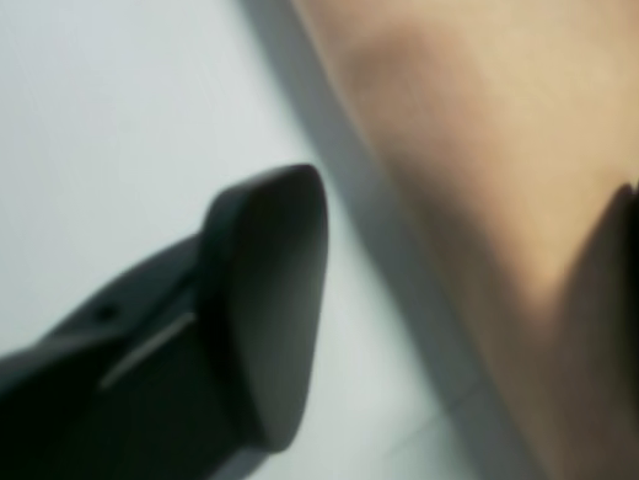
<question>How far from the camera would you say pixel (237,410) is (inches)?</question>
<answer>The depth is 3.7 inches.</answer>
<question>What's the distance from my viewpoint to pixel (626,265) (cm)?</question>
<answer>9.7 centimetres from the camera.</answer>
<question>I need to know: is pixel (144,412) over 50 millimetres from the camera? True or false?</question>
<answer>true</answer>
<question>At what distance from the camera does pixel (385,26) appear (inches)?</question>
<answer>It's roughly 4.8 inches from the lens.</answer>
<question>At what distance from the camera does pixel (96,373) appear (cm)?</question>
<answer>About 7.4 centimetres.</answer>
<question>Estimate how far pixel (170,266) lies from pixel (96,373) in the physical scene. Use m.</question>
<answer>I get 0.021 metres.</answer>
